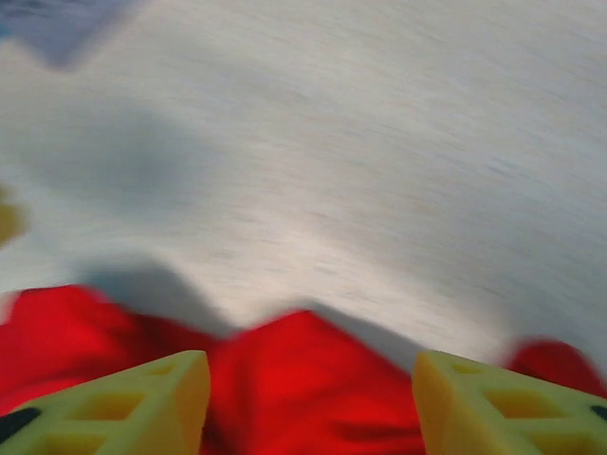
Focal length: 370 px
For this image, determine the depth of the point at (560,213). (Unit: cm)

24.6cm

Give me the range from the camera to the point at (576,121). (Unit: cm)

26.5cm

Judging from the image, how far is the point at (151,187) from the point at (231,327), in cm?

15.0cm

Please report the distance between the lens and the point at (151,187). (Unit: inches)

12.9in

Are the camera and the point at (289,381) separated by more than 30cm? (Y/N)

N

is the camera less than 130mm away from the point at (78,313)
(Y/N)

N

